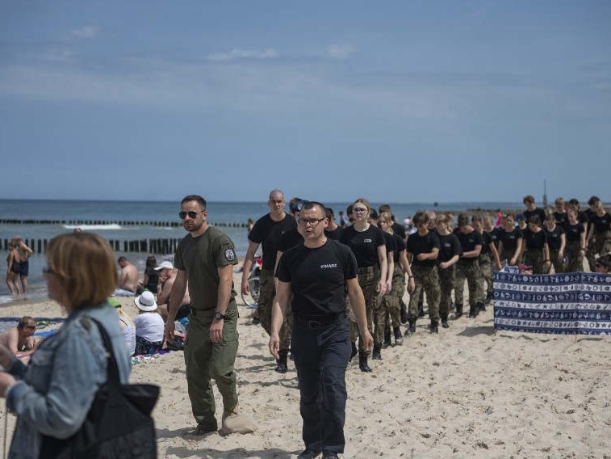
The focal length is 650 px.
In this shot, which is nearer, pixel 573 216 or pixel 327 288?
pixel 327 288

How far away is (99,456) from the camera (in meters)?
2.48

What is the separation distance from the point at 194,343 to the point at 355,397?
2.33m

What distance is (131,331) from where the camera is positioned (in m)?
8.79

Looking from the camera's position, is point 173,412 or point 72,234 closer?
point 72,234

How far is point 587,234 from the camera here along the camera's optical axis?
1446cm

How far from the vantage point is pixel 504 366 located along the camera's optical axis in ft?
27.4

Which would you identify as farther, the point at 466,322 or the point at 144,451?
the point at 466,322

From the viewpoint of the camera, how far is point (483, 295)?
12327 mm

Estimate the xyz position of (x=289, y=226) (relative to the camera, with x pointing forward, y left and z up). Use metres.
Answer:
(8.18, 0.20, 0.04)

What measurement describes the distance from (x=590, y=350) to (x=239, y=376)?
15.8 feet

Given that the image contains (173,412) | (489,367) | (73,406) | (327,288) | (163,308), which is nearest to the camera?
(73,406)

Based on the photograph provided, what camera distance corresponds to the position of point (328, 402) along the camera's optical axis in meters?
5.08

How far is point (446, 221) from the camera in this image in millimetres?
11331

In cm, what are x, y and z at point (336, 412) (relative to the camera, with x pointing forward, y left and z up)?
(508, -25, -144)

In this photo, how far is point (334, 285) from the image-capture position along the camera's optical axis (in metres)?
5.29

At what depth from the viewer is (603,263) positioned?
1099cm

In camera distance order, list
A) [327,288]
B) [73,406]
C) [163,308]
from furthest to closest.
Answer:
[163,308]
[327,288]
[73,406]

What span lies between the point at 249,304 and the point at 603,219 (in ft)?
26.5

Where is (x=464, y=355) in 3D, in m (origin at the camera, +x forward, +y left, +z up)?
(9.12, -2.25, -1.78)

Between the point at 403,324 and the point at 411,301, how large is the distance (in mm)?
1288

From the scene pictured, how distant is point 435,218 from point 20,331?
7258 millimetres

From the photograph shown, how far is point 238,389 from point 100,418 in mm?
5295
